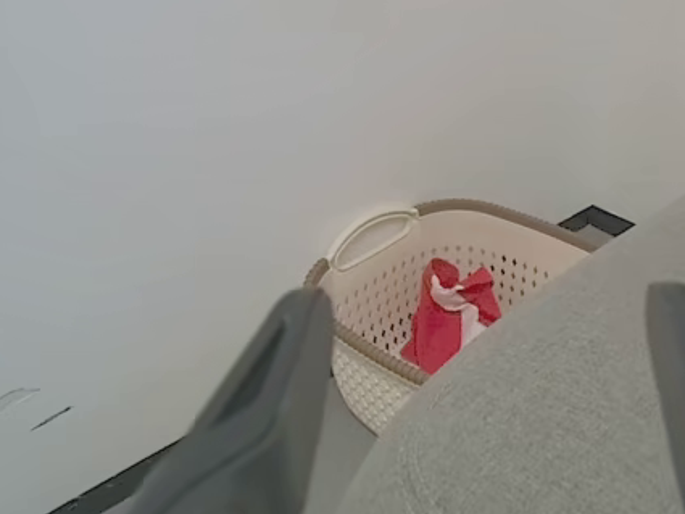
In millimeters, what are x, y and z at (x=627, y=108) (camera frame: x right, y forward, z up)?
(351, 934, 184)

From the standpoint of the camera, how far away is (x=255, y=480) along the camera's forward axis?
81 millimetres

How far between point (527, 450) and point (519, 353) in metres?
0.049

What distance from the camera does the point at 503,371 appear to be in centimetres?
32.3

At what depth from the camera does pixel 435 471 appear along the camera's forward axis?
297mm

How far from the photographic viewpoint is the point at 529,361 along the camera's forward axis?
321mm

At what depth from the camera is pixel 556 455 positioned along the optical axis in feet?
0.928

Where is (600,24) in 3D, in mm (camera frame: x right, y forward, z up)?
(315, 926, 288)

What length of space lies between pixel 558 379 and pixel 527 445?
3.3 centimetres

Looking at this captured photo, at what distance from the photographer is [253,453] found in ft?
0.266

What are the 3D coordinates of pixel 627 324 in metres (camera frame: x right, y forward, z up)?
(0.118, 0.321, -0.029)

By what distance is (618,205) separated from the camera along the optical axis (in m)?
1.016

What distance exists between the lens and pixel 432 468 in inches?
11.78

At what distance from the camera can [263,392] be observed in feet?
0.292
